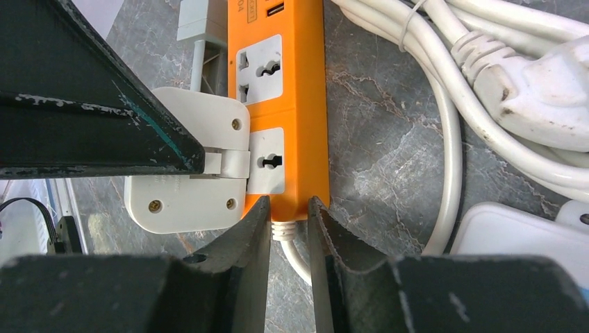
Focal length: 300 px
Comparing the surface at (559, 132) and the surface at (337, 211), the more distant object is the surface at (337, 211).
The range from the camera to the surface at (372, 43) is 0.159 m.
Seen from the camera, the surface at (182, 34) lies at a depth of 0.205 m.
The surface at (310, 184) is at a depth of 0.152 m.
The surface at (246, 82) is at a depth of 0.166 m.
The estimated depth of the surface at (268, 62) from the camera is 0.159 m.
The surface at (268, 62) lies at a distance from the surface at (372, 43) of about 0.056 m.
